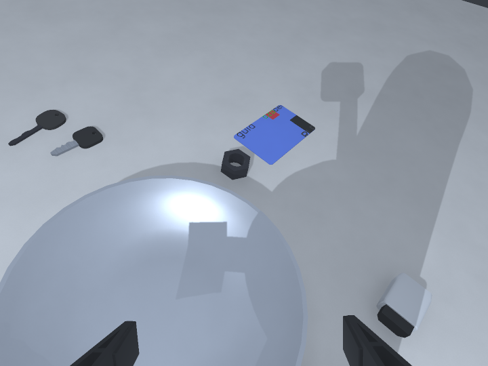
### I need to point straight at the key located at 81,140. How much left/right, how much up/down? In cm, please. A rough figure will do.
16 left, then 9 up

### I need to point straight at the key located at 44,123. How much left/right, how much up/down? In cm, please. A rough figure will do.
20 left, then 11 up

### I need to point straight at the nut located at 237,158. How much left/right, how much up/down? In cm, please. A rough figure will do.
1 left, then 7 up

